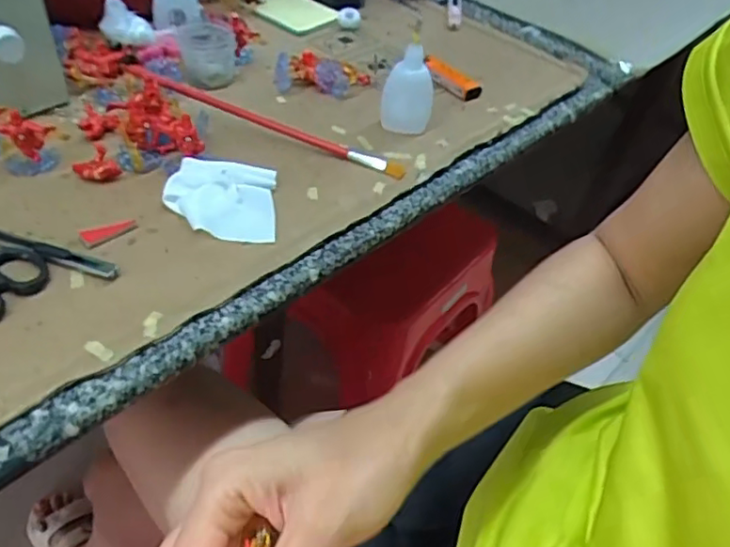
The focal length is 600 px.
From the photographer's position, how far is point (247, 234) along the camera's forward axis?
44.4 centimetres

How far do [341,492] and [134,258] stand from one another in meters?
0.273

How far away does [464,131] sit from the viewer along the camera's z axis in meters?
0.578

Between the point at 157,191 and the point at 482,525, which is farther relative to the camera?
the point at 157,191

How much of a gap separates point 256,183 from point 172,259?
3.68 inches

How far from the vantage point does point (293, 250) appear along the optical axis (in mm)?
445

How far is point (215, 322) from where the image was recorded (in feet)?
1.311

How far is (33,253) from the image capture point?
1.356 feet

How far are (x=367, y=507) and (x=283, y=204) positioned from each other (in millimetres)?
302

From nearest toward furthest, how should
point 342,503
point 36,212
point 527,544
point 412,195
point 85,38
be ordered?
1. point 342,503
2. point 527,544
3. point 36,212
4. point 412,195
5. point 85,38

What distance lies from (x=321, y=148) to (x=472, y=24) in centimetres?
34.5

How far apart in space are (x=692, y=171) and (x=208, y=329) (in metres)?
0.294

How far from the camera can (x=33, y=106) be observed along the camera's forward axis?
0.532 metres

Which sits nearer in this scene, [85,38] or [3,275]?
[3,275]

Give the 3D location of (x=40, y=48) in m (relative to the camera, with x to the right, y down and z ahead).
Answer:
(-0.283, -0.197, 0.524)

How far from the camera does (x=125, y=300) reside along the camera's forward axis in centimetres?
39.8

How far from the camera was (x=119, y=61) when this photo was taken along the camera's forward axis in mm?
569

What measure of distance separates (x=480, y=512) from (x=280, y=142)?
0.346 m

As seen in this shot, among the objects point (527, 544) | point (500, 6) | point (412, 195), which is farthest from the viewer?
point (500, 6)

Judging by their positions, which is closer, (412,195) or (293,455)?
(293,455)

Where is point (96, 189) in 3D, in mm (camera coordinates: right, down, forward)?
(-212, -67, 474)

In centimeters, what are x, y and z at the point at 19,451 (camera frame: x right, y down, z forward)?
(-18.8, 9.7, 32.4)

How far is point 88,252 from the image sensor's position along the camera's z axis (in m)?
0.420
